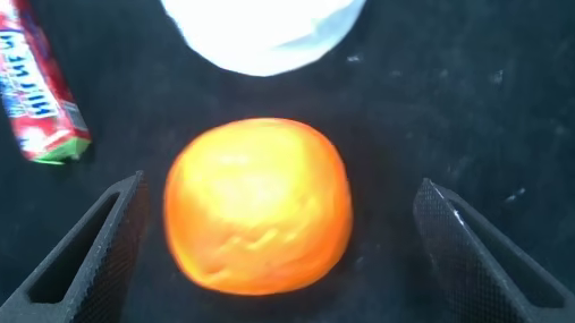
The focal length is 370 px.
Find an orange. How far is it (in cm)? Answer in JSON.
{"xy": [258, 202], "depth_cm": 12.0}
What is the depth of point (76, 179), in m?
0.199
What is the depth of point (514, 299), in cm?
7.8
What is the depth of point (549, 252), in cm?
16.7
